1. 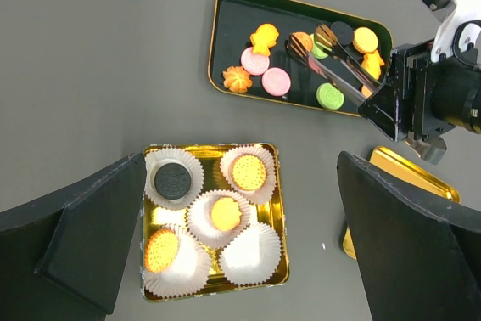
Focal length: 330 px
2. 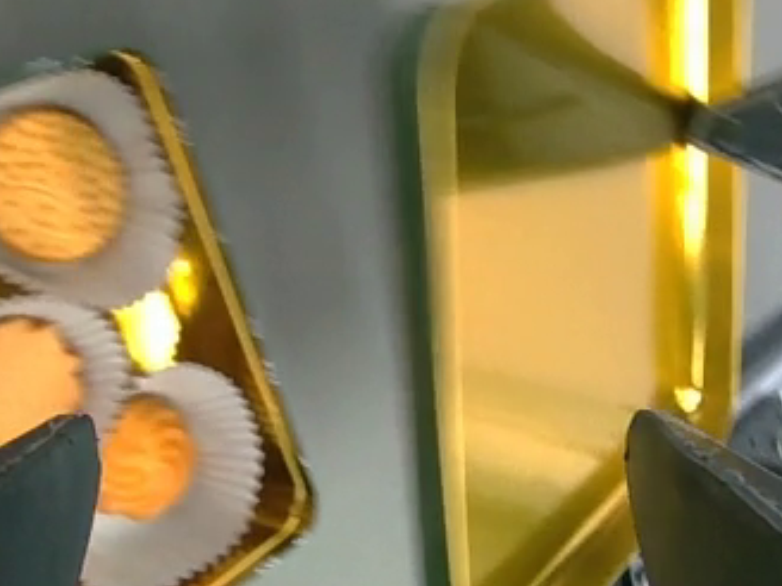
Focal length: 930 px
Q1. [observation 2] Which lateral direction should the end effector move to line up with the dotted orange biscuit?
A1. Left.

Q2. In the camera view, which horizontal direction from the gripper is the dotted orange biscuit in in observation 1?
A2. Left.

